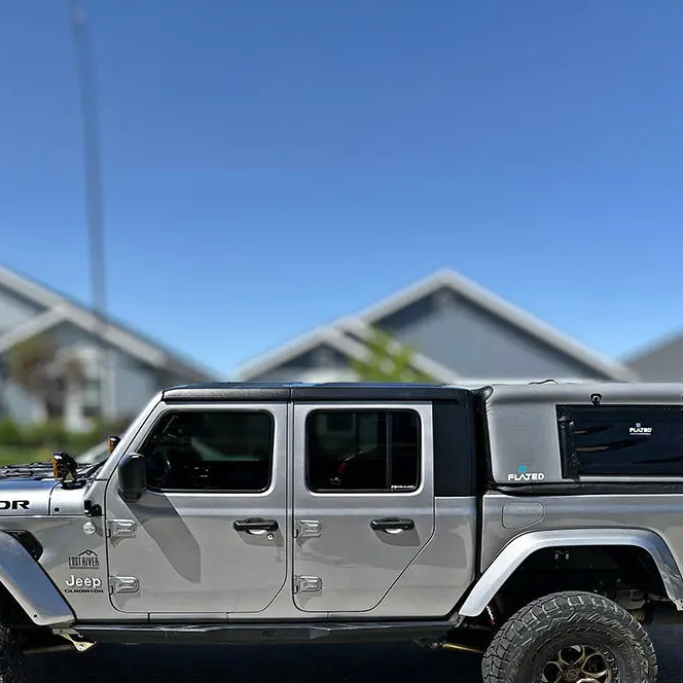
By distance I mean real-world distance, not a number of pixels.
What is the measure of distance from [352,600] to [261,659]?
152 cm

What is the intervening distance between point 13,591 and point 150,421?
1.10m

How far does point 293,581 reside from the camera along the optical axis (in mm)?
3254

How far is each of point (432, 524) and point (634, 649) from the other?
1.21m

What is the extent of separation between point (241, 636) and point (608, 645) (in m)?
1.92

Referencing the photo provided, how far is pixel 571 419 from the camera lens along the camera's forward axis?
347cm

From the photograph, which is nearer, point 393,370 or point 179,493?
point 179,493

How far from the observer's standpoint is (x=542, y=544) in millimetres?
3260

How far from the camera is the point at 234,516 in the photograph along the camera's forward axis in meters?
3.23

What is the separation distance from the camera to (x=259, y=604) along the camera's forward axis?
324 centimetres

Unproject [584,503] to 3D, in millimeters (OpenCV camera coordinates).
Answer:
(1291, 873, 3392)

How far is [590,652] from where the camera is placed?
3291mm

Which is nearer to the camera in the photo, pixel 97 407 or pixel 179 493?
pixel 179 493

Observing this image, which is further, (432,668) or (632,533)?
(432,668)

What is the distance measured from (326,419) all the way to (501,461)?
974 millimetres

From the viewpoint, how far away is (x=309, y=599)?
3267 millimetres

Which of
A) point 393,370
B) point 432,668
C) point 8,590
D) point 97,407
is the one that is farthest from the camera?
point 97,407

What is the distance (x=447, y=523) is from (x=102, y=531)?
1813 mm

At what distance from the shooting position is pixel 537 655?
3.20 meters

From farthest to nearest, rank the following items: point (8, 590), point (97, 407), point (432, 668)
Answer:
point (97, 407)
point (432, 668)
point (8, 590)

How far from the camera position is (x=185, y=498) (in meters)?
3.24

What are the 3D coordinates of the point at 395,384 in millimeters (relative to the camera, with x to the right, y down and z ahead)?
(297, 250, 3568)

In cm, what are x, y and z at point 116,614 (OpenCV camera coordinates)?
(-119, 144, 318)
